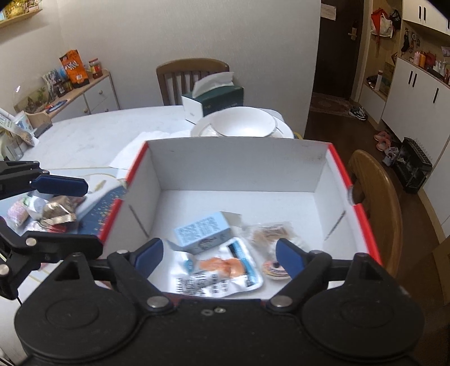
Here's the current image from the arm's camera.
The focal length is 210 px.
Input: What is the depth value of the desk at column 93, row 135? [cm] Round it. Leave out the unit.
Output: 55
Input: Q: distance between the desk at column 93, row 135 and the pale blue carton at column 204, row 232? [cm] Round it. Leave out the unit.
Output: 52
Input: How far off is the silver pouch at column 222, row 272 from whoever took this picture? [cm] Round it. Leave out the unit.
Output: 25
